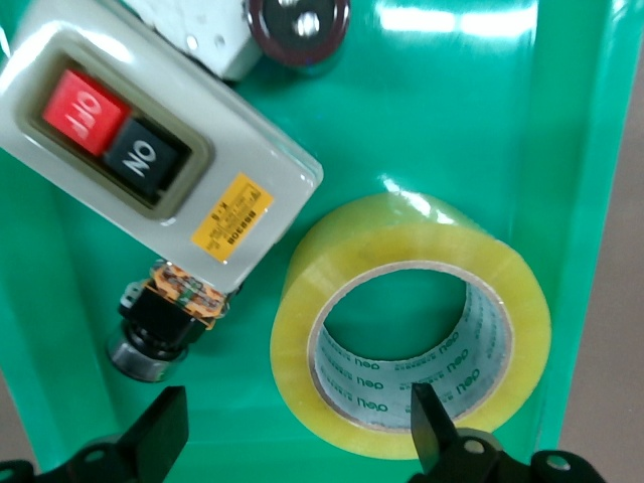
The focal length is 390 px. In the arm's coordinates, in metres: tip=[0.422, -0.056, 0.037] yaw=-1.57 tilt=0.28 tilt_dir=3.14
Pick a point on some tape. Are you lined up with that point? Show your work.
Tape: at (349, 397)
Going straight down, the gripper lands at: (300, 393)
Offset right in the image: about 0.021 m
Offset up in the image: about -0.010 m
Image right, in the arm's axes = (cos(yaw), sin(yaw)) = (cos(-1.57), sin(-1.57)) = (0.001, -1.000)
Image up, in the arm's axes = (-sin(yaw), cos(yaw)) = (1.000, 0.001)
Move = offset right * image right + offset up * image up = 0.021 * (0.001, -1.000) + (-0.010) * (1.000, 0.001) = (-0.010, -0.021) m
Goal = tip + move = (0.422, -0.056) + (-0.010, -0.021) = (0.412, -0.077) m
Distance to move = sqrt((-0.010)^2 + (-0.021)^2) = 0.023 m
Lined up (within 0.02 m)? 0.023 >= 0.02, so no
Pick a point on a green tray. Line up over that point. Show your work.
Green tray: at (488, 111)
Going straight down, the gripper lands at: (300, 393)
Offset right in the image: about 0.082 m
Offset up in the image: about 0.110 m
Image right, in the arm's axes = (cos(yaw), sin(yaw)) = (cos(-1.57), sin(-1.57)) = (0.001, -1.000)
Image up, in the arm's axes = (-sin(yaw), cos(yaw)) = (1.000, 0.001)
Move = offset right * image right + offset up * image up = 0.082 * (0.001, -1.000) + 0.110 * (1.000, 0.001) = (0.110, -0.082) m
Goal = tip + move = (0.422, -0.056) + (0.110, -0.082) = (0.532, -0.138) m
Distance to move = sqrt(0.110^2 + (-0.082)^2) = 0.137 m
Lined up to begin with (within 0.02 m)? 0.137 >= 0.02, so no
